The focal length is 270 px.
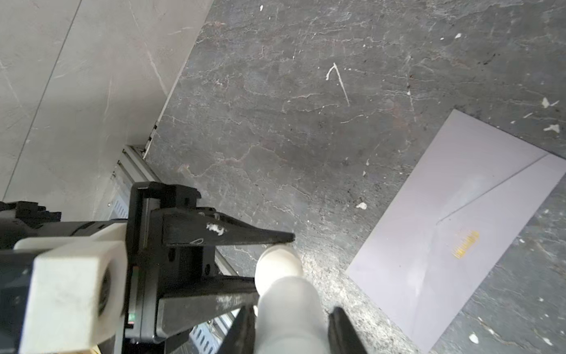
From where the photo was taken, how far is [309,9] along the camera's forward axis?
1.393 ft

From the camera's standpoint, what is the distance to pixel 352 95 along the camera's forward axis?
0.365m

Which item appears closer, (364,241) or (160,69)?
(364,241)

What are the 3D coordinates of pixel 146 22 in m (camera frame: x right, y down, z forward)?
(-0.291, -0.311, 0.581)

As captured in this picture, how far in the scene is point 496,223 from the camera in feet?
0.862

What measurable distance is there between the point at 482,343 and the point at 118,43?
736mm

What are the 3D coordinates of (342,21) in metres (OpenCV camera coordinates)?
(0.088, -0.215, 0.388)

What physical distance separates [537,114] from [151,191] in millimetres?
349

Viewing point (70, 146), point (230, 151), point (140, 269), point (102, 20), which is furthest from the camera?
point (70, 146)

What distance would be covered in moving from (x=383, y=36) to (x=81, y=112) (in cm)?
60.6

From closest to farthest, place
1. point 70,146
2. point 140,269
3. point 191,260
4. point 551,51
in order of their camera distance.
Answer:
point 140,269
point 191,260
point 551,51
point 70,146

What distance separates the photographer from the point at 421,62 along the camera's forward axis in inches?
12.62

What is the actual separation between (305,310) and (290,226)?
1.003ft

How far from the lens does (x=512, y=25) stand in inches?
10.74

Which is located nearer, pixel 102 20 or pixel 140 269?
pixel 140 269

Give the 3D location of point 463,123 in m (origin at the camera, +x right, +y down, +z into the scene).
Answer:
(0.197, -0.055, 0.287)

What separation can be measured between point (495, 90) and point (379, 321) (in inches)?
10.53

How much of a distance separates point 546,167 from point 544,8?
6.07 inches

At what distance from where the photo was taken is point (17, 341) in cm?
9.3

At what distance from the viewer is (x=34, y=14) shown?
47.0cm

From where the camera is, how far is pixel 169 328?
0.161 m

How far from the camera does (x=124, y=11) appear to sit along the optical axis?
1.796ft
